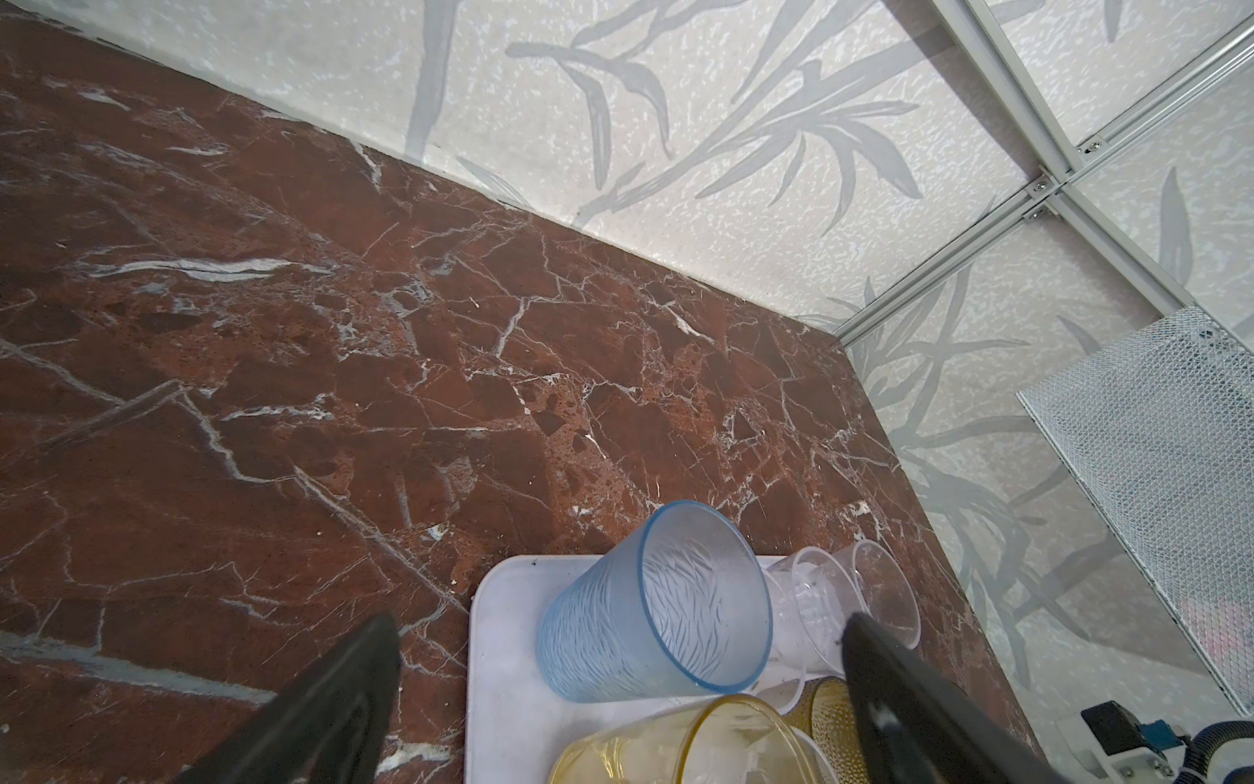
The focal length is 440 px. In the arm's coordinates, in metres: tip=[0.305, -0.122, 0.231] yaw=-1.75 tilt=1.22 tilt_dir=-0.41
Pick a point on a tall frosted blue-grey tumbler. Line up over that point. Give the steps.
Tall frosted blue-grey tumbler: pixel (616, 649)
Where the gripper would land: (400, 729)
Gap right in the picture ≈ 0.068 m
Gap up in the picture ≈ 0.023 m
Picture right, in the arm's axes = (cos(yaw), sin(yaw)) = (cos(-1.75), sin(-1.75)) = (-0.178, -0.984)
Picture up, in the arm's axes = (-sin(yaw), cos(yaw)) = (0.984, -0.178)
Move = gap right × picture right + gap up × picture up = 0.068 × (-0.178, -0.984) + 0.023 × (0.984, -0.178) = (0.011, -0.071) m
New position = tip + move = (0.305, -0.122) + (0.011, -0.071) = (0.316, -0.193) m
Distance to move = √(0.011² + (-0.071)²) = 0.072 m
Lined up to begin with (within 0.02 m)? 0.072 ≥ 0.02, so no
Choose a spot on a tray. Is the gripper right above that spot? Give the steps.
Tray: pixel (520, 722)
Where the gripper would land: (400, 729)
Gap right in the picture ≈ 0.066 m
Gap up in the picture ≈ 0.004 m
Picture right, in the arm's axes = (cos(yaw), sin(yaw)) = (cos(-1.75), sin(-1.75)) = (-0.178, -0.984)
Picture up, in the arm's axes = (-sin(yaw), cos(yaw)) = (0.984, -0.178)
Move = gap right × picture right + gap up × picture up = 0.066 × (-0.178, -0.984) + 0.004 × (0.984, -0.178) = (-0.008, -0.066) m
New position = tip + move = (0.305, -0.122) + (-0.008, -0.066) = (0.297, -0.188) m
Distance to move = √((-0.008)² + (-0.066)²) = 0.066 m
Lined up (within 0.02 m)? 0.066 ≥ 0.02, so no
